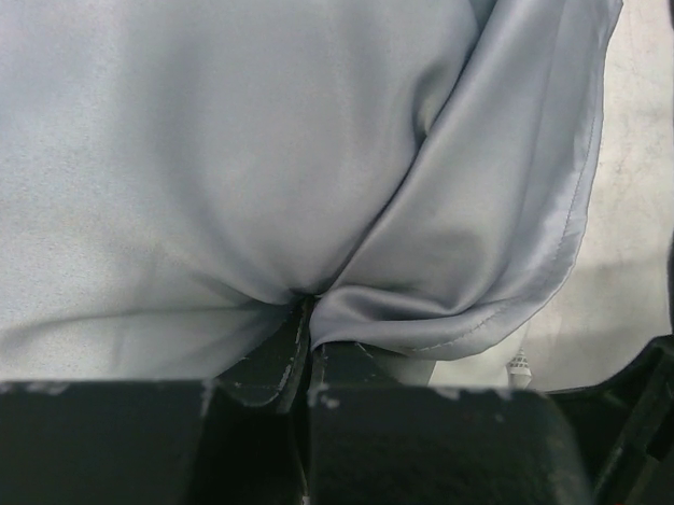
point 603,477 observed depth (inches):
7.6
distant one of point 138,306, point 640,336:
point 640,336
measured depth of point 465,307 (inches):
4.8
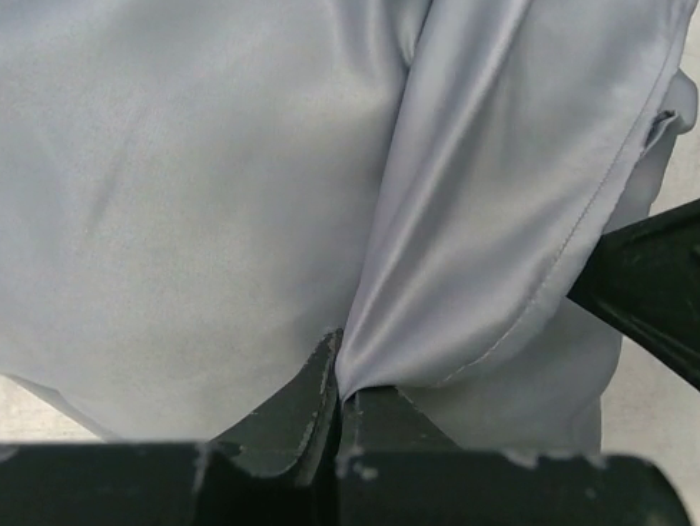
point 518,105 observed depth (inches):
5.6
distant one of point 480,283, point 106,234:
point 106,234
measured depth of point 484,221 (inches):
5.5
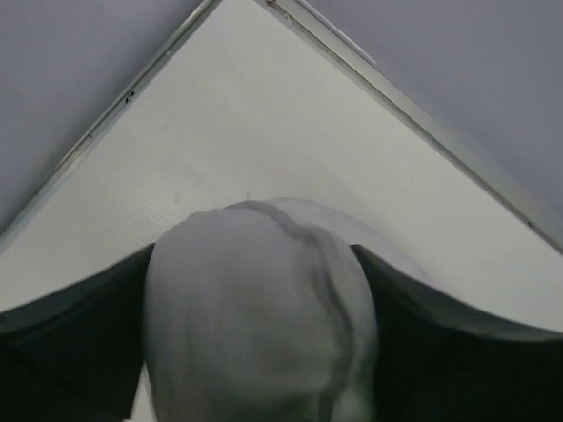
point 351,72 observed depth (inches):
18.7
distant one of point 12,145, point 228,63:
point 228,63
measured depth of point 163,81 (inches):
15.9
